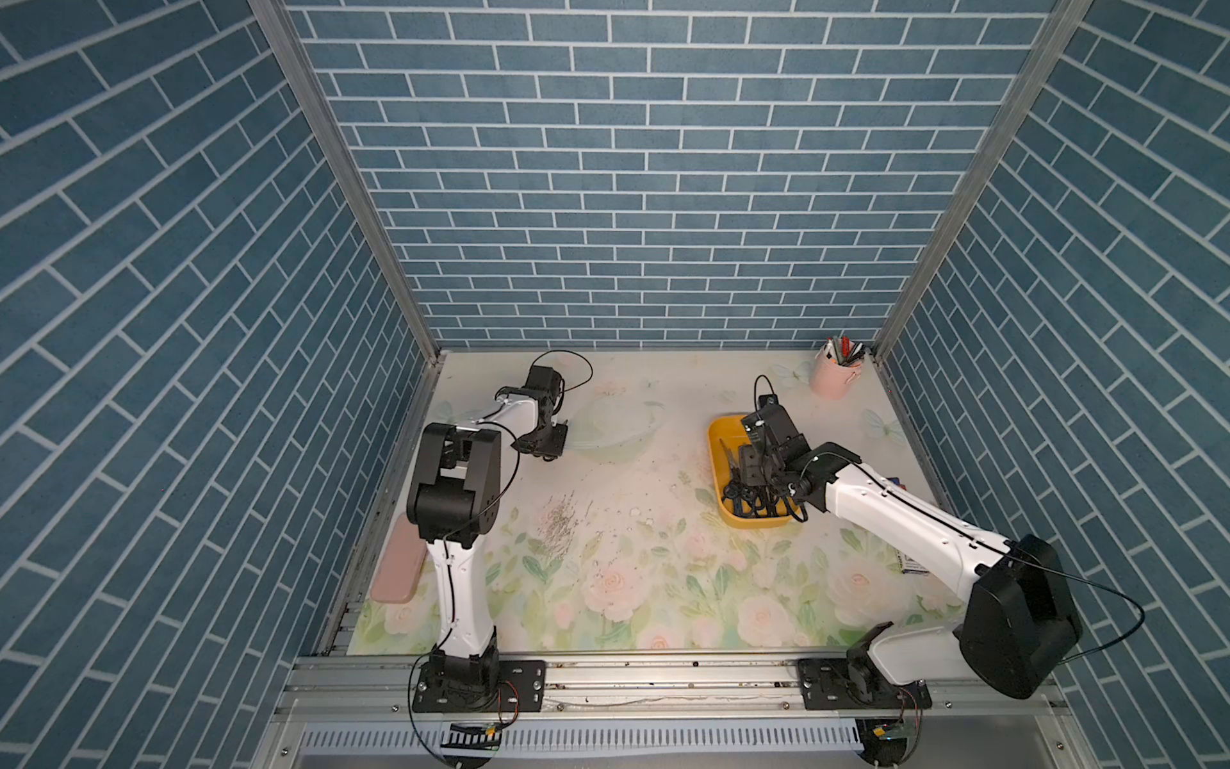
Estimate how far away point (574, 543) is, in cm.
90.8
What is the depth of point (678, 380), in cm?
117.4
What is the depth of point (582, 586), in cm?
85.6
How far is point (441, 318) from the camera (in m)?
1.20
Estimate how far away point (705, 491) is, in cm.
98.0
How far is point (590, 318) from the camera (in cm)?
119.3
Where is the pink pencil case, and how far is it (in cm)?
(390, 583), 86.8 cm
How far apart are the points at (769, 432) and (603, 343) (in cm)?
68.0
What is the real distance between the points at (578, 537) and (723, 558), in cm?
27.9
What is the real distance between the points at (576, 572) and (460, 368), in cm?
61.2
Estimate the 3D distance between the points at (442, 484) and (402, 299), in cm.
71.6
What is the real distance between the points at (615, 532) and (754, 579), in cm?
27.3
